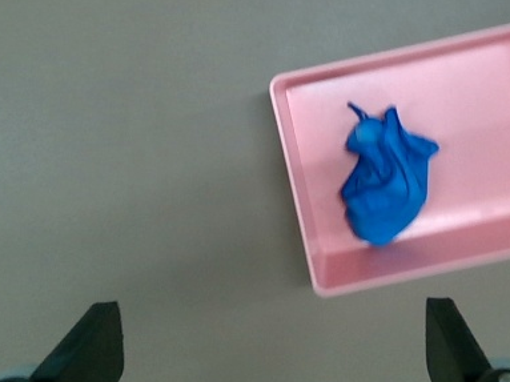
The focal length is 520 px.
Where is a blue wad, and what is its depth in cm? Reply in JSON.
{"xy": [382, 192], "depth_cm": 60.5}
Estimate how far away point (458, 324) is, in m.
0.131
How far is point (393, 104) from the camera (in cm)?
63.5
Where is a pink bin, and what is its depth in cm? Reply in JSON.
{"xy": [496, 93], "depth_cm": 63.2}
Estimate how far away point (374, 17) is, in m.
0.626
